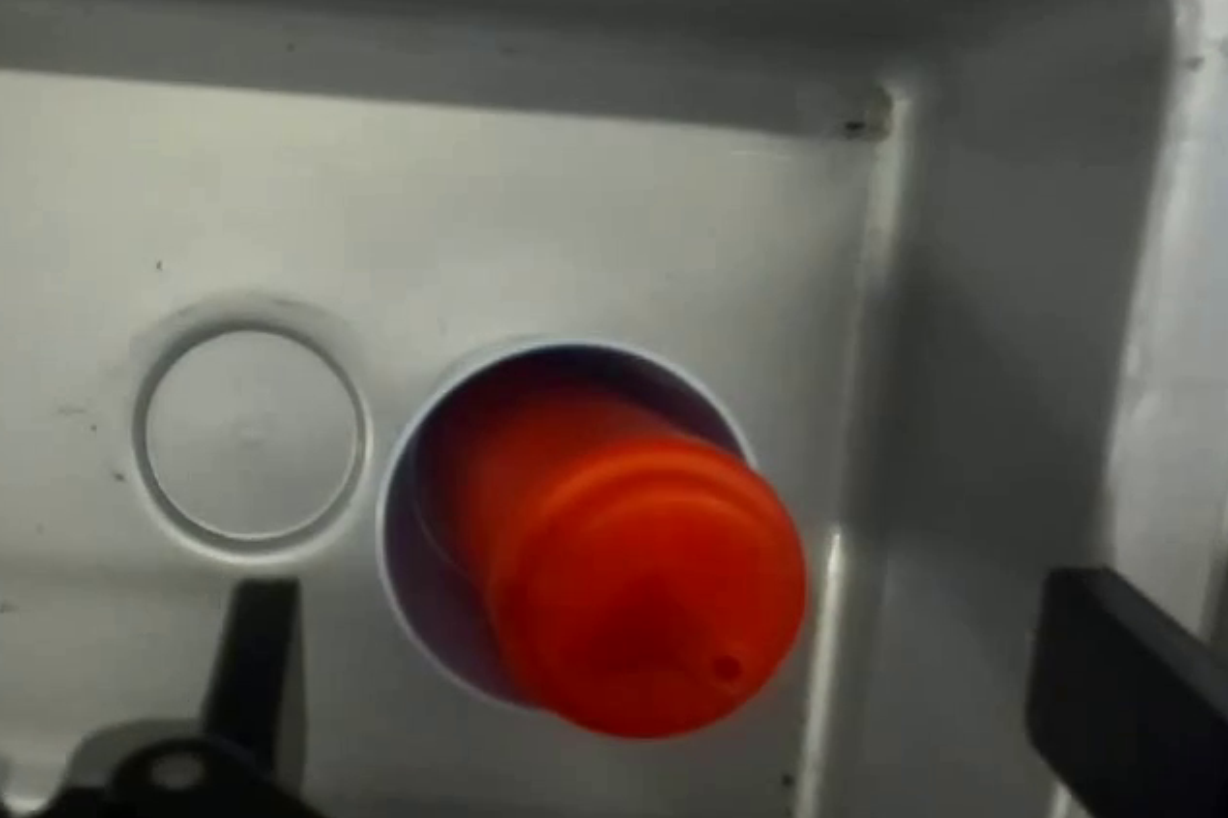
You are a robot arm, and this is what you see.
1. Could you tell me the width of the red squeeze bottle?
about 0.033 m
